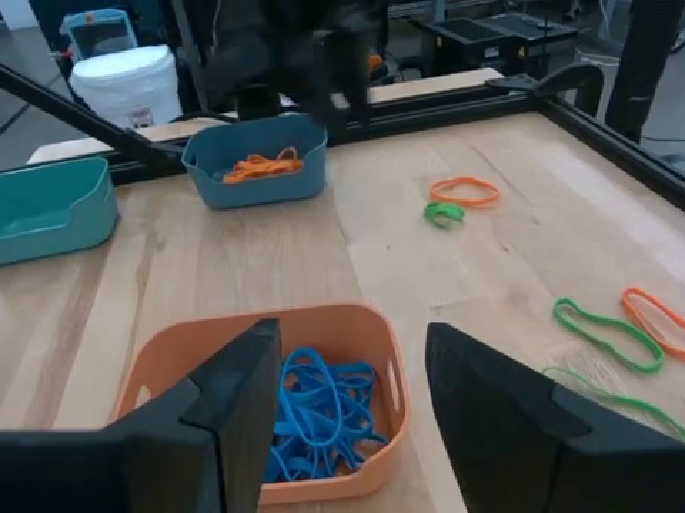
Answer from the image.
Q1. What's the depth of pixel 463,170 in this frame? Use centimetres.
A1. 52.5 cm

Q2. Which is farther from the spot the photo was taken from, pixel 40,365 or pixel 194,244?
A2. pixel 194,244

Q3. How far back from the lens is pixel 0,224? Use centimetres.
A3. 49.4 cm

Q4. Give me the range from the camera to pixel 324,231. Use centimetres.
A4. 45.6 cm

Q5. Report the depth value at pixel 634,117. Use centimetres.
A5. 177.4 cm

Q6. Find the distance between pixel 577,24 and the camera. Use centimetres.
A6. 341.1 cm

